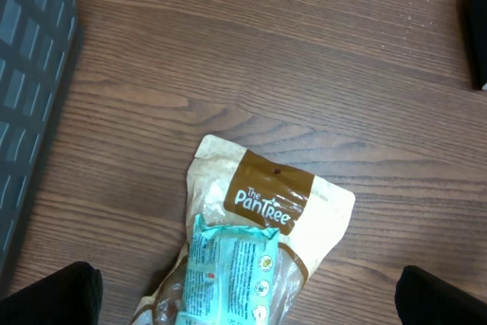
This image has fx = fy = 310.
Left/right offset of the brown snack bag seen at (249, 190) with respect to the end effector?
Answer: 0.005 metres right
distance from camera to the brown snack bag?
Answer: 0.271 metres
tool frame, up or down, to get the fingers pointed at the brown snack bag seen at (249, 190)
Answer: down
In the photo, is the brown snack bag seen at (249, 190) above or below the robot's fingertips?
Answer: above
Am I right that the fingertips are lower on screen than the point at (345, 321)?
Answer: no
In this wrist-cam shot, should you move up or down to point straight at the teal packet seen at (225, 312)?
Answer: down
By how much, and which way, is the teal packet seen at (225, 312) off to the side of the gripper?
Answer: 0.015 metres left
